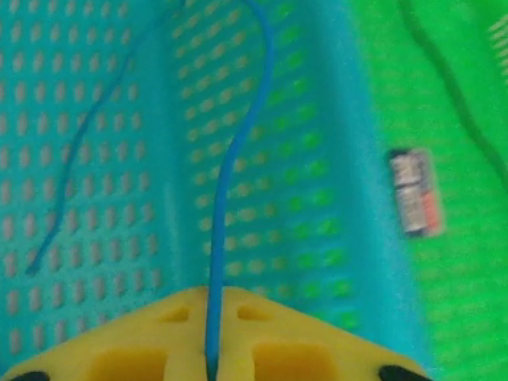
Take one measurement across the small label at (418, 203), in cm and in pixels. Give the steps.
Actual size ≈ 5.4 cm
Edge pixels: (409, 150), (424, 237)
Size in the image = sqrt((424 - 409)^2 + (237 - 150)^2) = 88 px
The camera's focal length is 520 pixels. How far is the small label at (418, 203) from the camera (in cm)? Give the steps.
Depth = focal length * actual size / size in the image = 520 * 5.4 / 88 = 31.9 cm
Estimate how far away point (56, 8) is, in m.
0.254
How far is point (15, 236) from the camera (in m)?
0.216
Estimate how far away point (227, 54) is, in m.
0.230
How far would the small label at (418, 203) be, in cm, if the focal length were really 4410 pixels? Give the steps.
Depth = focal length * actual size / size in the image = 4410 * 5.4 / 88 = 270.6 cm
